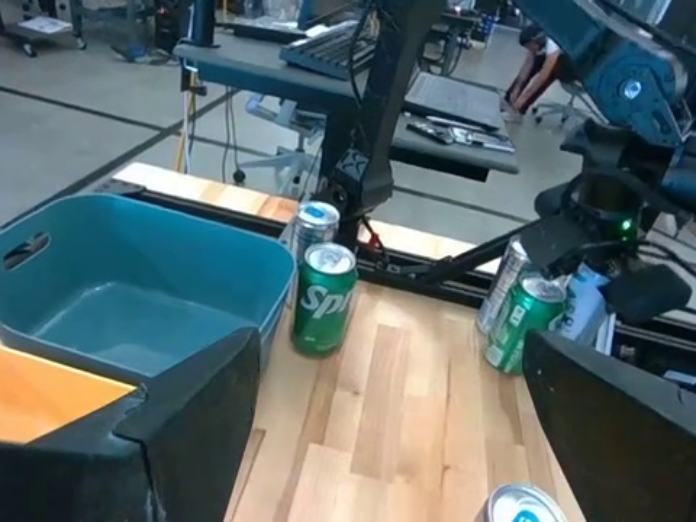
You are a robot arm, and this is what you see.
Which object has the greater depth, the surface at 94,196 or the surface at 121,132?
Answer: That would be the surface at 121,132.
How much more distant than the surface at 563,441 is the surface at 319,283?
Answer: The surface at 319,283 sits 39.6 cm further back.
i need the depth for the surface at 255,284
Answer: Roughly 54.5 cm from the viewpoint.
Which sits closer to the camera, the surface at 44,421 or the surface at 393,63, in this frame?
Answer: The surface at 44,421 is closer.
Give an estimate of the distance between the surface at 94,196 and the surface at 255,284.
Answer: Roughly 20.5 cm.
Q: distance between the surface at 44,421 and the surface at 319,283?
Answer: 27.8 cm or so.
